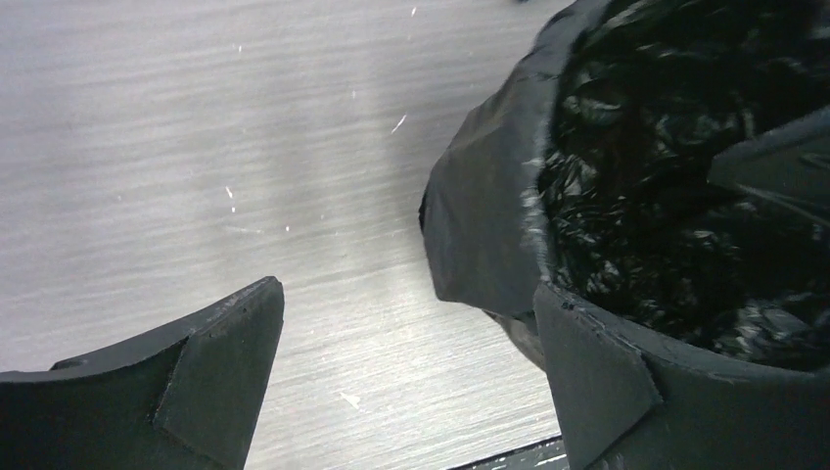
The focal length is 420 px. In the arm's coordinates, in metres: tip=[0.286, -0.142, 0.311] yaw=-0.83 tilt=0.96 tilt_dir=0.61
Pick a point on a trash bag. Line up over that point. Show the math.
Trash bag: at (575, 203)
Going straight down, the gripper lands at: (361, 275)
Error right in the image ≈ 0.200 m
Error up in the image ≈ 0.069 m
Image right, in the arm's axes = (cos(yaw), sin(yaw)) = (cos(-0.83), sin(-0.83)) = (0.675, -0.738)
Image up, in the arm's axes = (-sin(yaw), cos(yaw)) = (0.738, 0.675)
Move = error right × image right + error up × image up = 0.200 × (0.675, -0.738) + 0.069 × (0.738, 0.675) = (0.186, -0.101) m
Goal = tip + move = (0.286, -0.142) + (0.186, -0.101) = (0.472, -0.243) m
Distance to move = √(0.186² + (-0.101)²) = 0.212 m
Lined up already (within 0.02 m)? 0.212 ≥ 0.02, so no
